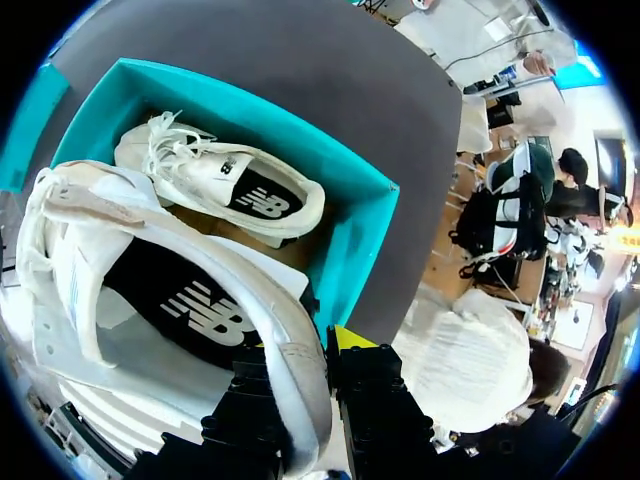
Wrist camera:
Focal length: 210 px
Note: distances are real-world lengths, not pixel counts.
* **the spot at pixel 460,289 distance from the spot at pixel 335,208:** 1.867 metres
* **the spot at pixel 469,97 distance from lens:** 0.798 metres
* **nearer item, the spot at pixel 335,208 vs the spot at pixel 322,182:** the spot at pixel 322,182
